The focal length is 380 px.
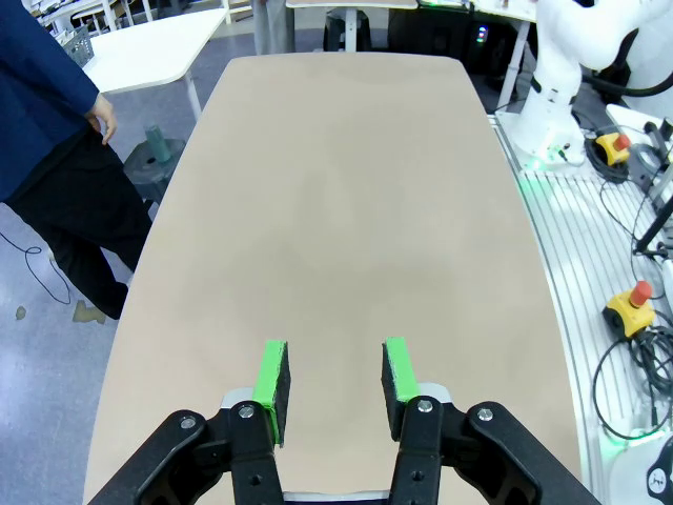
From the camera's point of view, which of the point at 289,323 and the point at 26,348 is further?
the point at 26,348

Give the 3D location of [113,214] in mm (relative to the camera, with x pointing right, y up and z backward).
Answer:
(-584, 117, -881)

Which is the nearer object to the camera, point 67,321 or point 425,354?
point 425,354

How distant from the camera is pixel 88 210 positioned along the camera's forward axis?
2.687 ft

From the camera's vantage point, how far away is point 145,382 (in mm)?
418

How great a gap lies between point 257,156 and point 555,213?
0.639m

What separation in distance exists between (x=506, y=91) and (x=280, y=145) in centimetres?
183.7

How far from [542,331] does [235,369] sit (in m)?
0.393

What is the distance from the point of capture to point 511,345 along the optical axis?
0.439m

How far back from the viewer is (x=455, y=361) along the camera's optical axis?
1.415 ft

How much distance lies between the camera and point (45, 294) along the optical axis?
149.7 centimetres

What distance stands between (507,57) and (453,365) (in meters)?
2.448

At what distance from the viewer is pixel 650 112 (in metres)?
1.882

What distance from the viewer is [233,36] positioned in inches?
118.96

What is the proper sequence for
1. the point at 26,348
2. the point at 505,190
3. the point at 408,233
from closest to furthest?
the point at 408,233, the point at 505,190, the point at 26,348

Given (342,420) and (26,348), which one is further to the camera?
(26,348)

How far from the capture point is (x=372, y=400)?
1.338 feet

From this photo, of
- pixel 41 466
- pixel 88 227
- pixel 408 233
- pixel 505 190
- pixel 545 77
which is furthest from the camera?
pixel 41 466

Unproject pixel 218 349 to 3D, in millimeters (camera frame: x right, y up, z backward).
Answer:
(-144, -111, -445)

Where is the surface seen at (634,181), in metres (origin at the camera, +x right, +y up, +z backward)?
(0.836, 0.216, -0.822)

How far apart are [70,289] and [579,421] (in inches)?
76.86

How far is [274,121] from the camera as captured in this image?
0.703 metres

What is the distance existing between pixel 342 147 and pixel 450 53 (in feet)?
5.533
